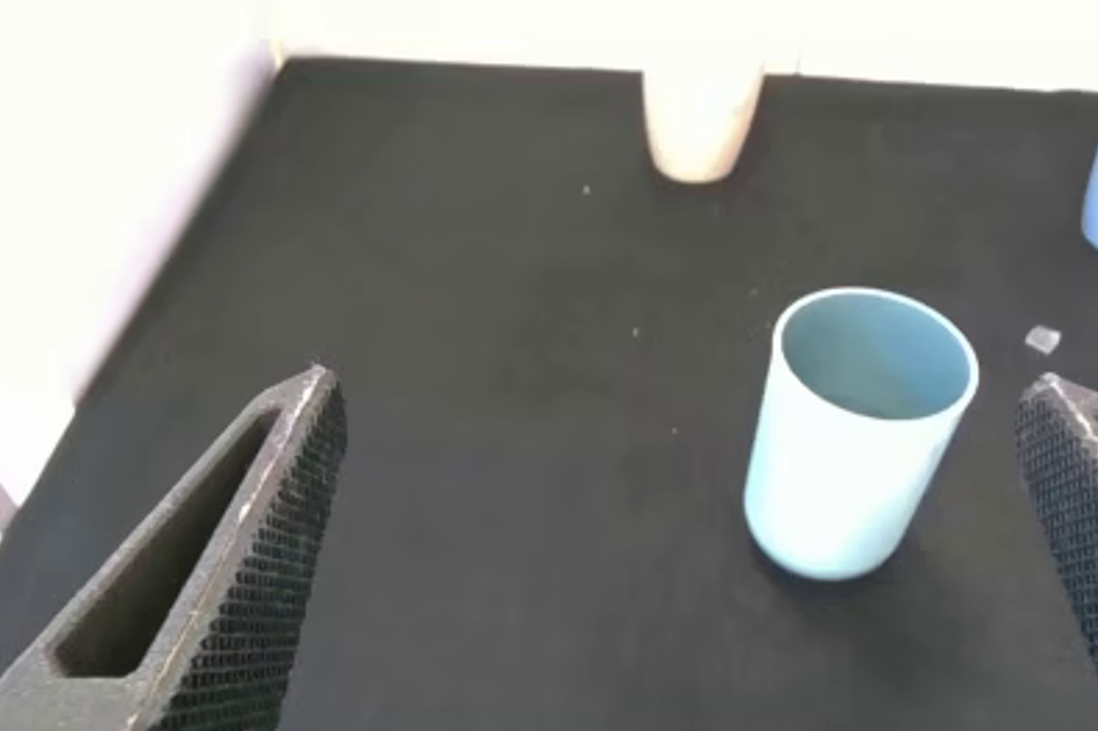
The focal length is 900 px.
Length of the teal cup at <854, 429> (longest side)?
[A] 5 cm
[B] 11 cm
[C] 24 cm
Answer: [B] 11 cm
